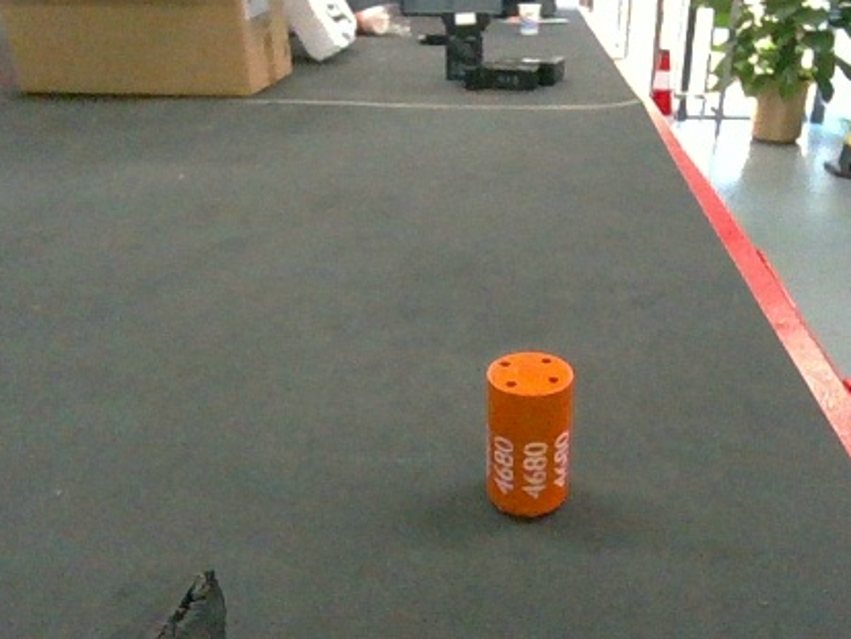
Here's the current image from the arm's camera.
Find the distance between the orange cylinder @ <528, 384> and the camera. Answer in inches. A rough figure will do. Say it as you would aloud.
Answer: sixteen inches
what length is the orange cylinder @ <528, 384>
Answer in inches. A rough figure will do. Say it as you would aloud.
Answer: three inches
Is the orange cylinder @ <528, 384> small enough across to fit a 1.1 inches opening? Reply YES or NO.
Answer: NO
